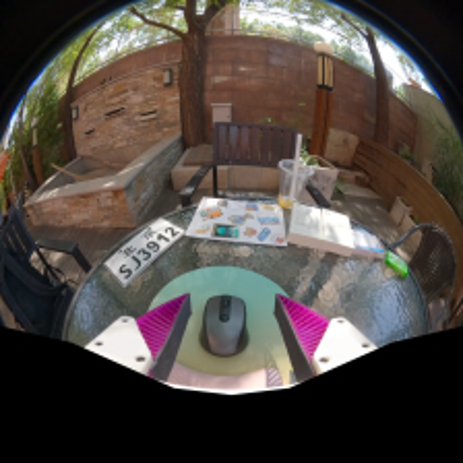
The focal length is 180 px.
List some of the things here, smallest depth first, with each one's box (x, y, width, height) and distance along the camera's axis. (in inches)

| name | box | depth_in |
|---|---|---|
| gray computer mouse | [200, 296, 48, 62] | 7.9 |
| round green mouse pad | [149, 267, 142, 117] | 10.6 |
| white license plate | [105, 219, 79, 68] | 13.4 |
| white book | [287, 203, 69, 53] | 13.7 |
| sticker sheet | [186, 196, 101, 50] | 15.9 |
| clear plastic cup | [279, 159, 35, 50] | 16.8 |
| brown wooden chair | [180, 122, 118, 85] | 38.1 |

